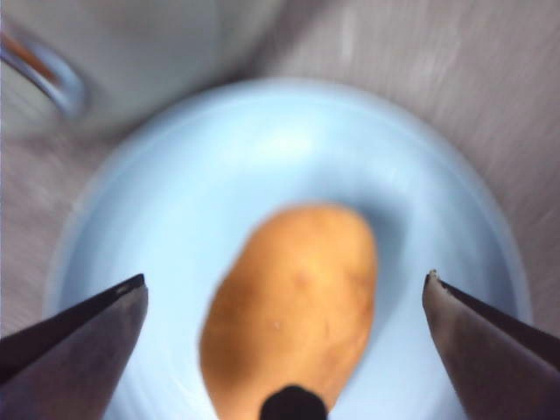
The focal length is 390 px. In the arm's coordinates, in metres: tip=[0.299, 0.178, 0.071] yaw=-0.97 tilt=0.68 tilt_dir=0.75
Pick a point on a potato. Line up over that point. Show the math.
Potato: at (293, 306)
Where the gripper would land: (286, 284)
Error right in the image ~ 0.003 m
Error up in the image ~ -0.007 m
Image right, in the arm's axes = (cos(yaw), sin(yaw)) = (cos(-0.97), sin(-0.97)) = (0.565, -0.825)
Image up, in the arm's axes = (-sin(yaw), cos(yaw)) = (0.825, 0.565)
Move = error right * image right + error up * image up = 0.003 * (0.565, -0.825) + (-0.007) * (0.825, 0.565) = (-0.004, -0.006) m
Target = tip + move = (0.299, 0.178) + (-0.004, -0.006) = (0.295, 0.172) m
Distance to move = sqrt((-0.004)**2 + (-0.006)**2) = 0.007 m
Already lined up (within 0.02 m)? 0.007 < 0.02, so yes
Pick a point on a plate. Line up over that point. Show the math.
Plate: at (262, 157)
Where the gripper would land: (286, 284)
Error right in the image ~ -0.018 m
Error up in the image ~ 0.068 m
Image right, in the arm's axes = (cos(yaw), sin(yaw)) = (cos(-0.97), sin(-0.97)) = (0.565, -0.825)
Image up, in the arm's axes = (-sin(yaw), cos(yaw)) = (0.825, 0.565)
Move = error right * image right + error up * image up = -0.018 * (0.565, -0.825) + 0.068 * (0.825, 0.565) = (0.046, 0.053) m
Target = tip + move = (0.299, 0.178) + (0.046, 0.053) = (0.345, 0.231) m
Distance to move = sqrt(0.046**2 + 0.053**2) = 0.070 m
Already lined up (within 0.02 m)? 0.070 >= 0.02, so no
